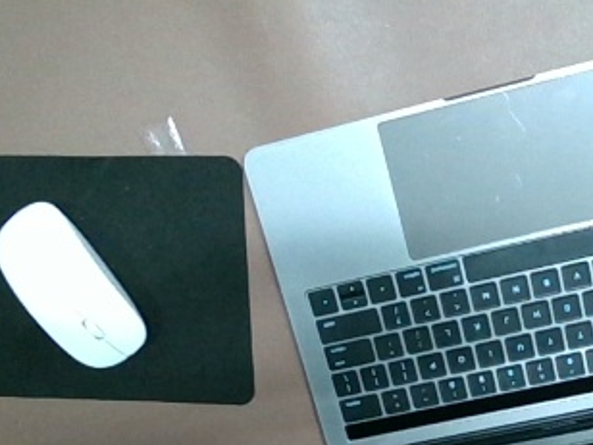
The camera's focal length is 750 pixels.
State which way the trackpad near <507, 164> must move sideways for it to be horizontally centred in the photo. Left
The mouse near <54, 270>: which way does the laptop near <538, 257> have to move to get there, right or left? Left
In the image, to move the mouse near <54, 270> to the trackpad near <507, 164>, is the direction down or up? Up
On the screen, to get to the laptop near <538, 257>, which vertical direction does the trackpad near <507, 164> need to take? Down
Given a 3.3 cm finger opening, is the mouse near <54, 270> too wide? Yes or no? Yes
